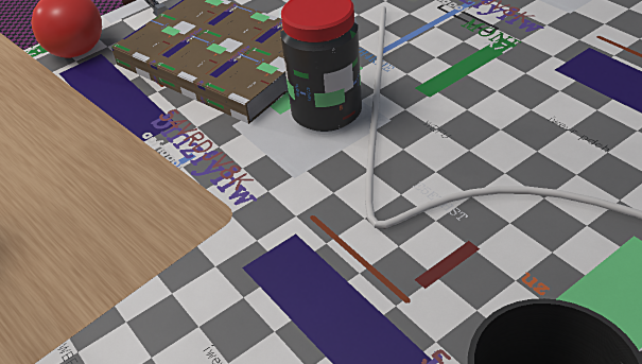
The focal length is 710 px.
Does the camera see the jar seen at (322, 59) at a greater distance than the book seen at (211, 54)? Yes or no?
Answer: no
So how much further back is the point at (149, 50) than the point at (509, 190), then?
Answer: Roughly 15.2 centimetres farther from the camera.
Is the point at (228, 178) more in the foreground than the point at (221, 11)? Yes or no?
Answer: yes
Who is nearer to the camera, the point at (265, 205) or the point at (42, 36)?
Answer: The point at (265, 205), it seems.
Estimate how far from the lens the point at (200, 17) is.
Answer: Roughly 74.3 centimetres.
